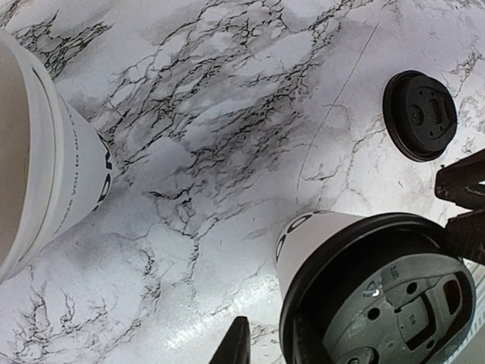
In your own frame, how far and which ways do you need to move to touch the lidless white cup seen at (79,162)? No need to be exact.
Your fingertips get to the lidless white cup seen at (79,162) if you move the hand 8 centimeters to the left, 6 centimeters up and 3 centimeters forward.
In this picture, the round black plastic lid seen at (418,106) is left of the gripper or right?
Relative to my fingers, the round black plastic lid seen at (418,106) is on my right.
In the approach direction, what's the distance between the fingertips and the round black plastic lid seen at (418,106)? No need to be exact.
Looking down the gripper's axis, the fingertips are behind the round black plastic lid seen at (418,106) by 16 centimeters.
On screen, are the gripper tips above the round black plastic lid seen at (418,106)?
No.
